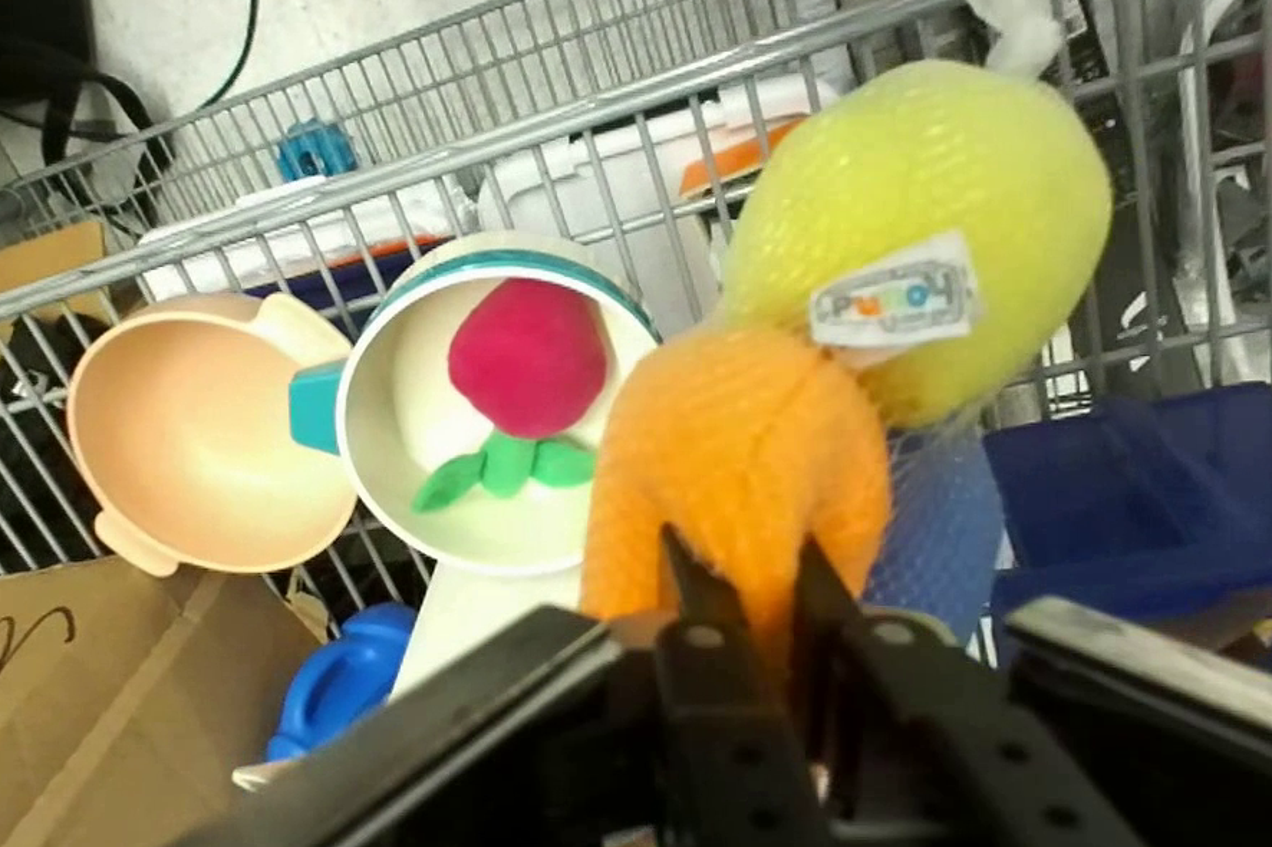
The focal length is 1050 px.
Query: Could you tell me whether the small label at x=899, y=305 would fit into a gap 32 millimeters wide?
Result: Yes
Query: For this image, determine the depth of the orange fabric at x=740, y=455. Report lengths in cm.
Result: About 15.4 centimeters from the camera.
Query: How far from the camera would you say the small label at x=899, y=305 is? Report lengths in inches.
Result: Somewhere near 6.6 inches.
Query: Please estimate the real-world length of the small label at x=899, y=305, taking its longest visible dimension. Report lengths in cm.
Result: I'd put the small label at x=899, y=305 at 2.6 centimeters.
